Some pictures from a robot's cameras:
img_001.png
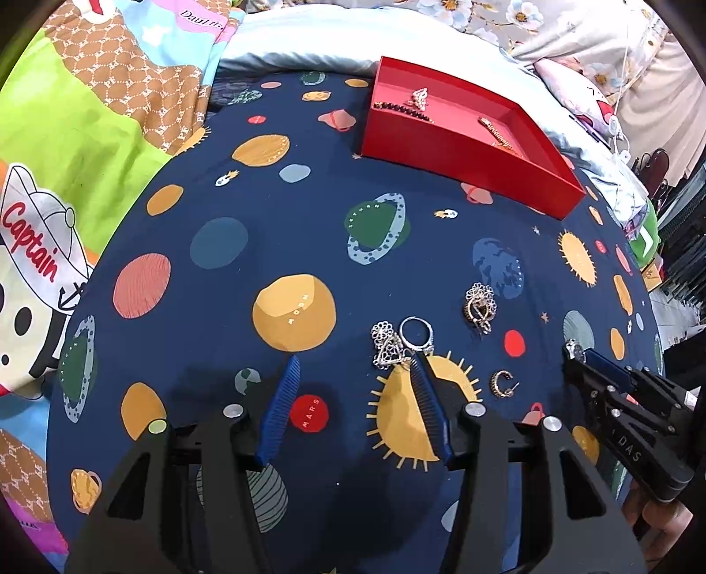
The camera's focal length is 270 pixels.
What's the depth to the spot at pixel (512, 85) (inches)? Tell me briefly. Estimated at 18.2 inches.
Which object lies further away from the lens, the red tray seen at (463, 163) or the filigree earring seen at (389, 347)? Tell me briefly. The farther one is the red tray.
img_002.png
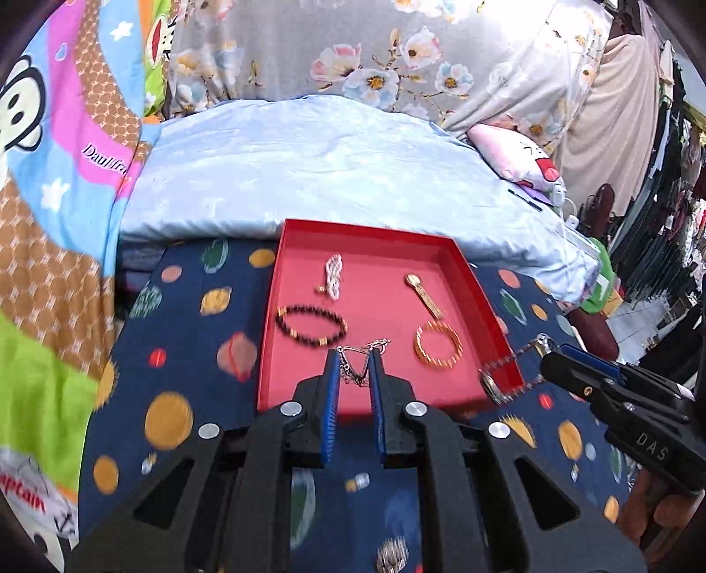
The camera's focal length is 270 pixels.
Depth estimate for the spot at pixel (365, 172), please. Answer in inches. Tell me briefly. The depth is 20.4 inches.
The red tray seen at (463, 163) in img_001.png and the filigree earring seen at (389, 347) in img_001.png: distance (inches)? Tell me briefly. Roughly 6.9 inches.
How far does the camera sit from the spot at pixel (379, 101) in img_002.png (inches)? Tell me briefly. Roughly 35.9 inches from the viewpoint.
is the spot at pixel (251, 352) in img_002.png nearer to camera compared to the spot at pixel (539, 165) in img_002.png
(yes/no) yes
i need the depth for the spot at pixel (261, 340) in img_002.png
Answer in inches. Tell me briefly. Maybe 10.2 inches.
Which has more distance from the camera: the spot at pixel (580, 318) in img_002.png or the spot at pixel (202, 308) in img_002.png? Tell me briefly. The spot at pixel (580, 318) in img_002.png, by depth.
